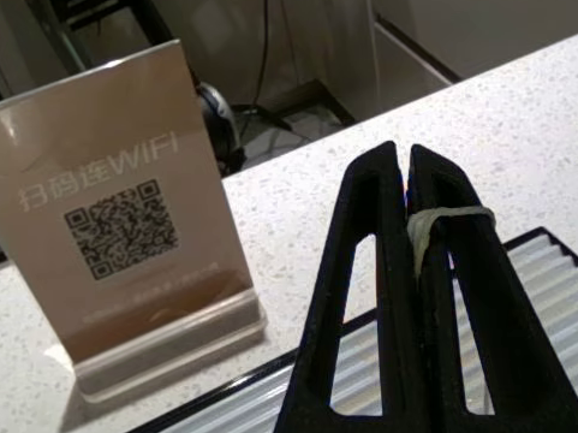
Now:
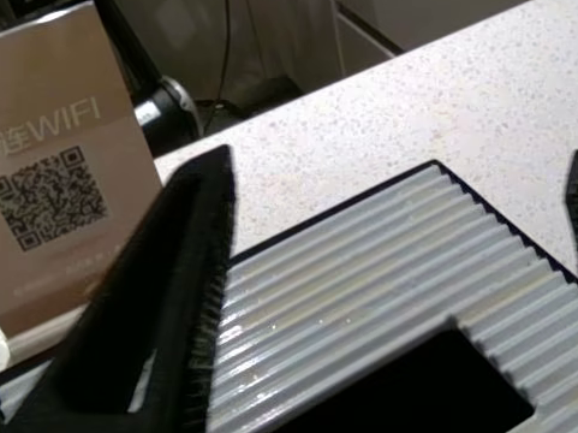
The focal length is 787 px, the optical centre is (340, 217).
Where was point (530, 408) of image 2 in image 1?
out of view
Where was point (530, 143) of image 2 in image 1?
out of view
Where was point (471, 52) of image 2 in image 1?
[530, 82]
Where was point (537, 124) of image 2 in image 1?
out of view
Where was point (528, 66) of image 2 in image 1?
out of view
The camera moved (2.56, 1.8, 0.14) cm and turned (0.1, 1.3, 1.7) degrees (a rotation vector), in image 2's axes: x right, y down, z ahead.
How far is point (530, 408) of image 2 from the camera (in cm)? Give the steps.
Same point in image 1: out of view, so can't triangulate
Estimated depth ~ 16.7 cm
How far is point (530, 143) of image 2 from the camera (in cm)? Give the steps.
Same point in image 1: out of view, so can't triangulate
Estimated depth ~ 46.3 cm
